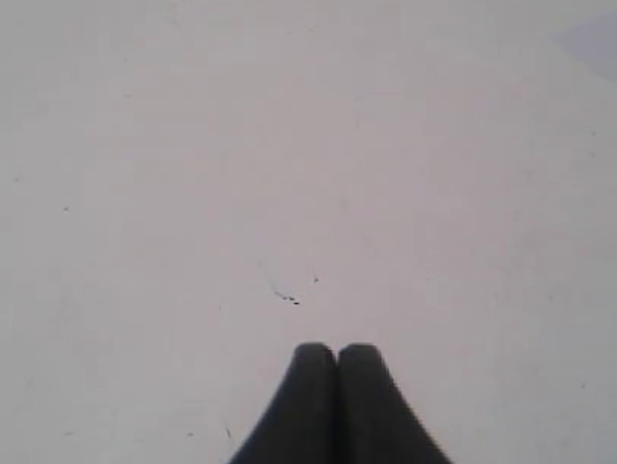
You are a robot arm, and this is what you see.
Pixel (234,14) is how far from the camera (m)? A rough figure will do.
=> Pixel (234,14) has a depth from the camera of 0.58 meters.
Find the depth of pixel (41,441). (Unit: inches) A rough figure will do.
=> The depth of pixel (41,441) is 11 inches.
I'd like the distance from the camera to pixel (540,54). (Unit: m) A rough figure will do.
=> The z-distance from the camera to pixel (540,54) is 0.48 meters.
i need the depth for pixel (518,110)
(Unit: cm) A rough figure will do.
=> Pixel (518,110) sits 43 centimeters from the camera.
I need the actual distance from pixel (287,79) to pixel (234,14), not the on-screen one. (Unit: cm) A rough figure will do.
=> The Euclidean distance from pixel (287,79) to pixel (234,14) measures 12 centimeters.
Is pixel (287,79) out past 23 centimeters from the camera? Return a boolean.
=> True
